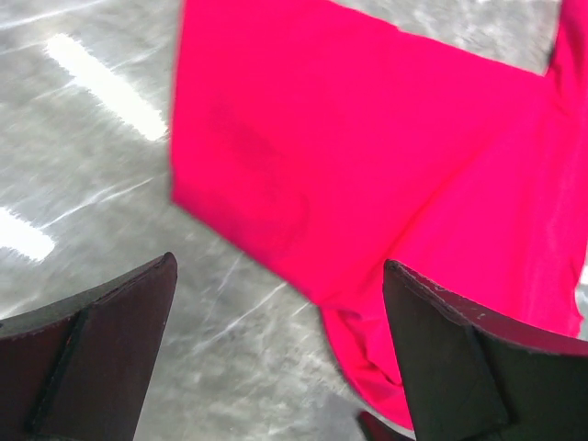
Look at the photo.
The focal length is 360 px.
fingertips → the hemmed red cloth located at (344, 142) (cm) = 19
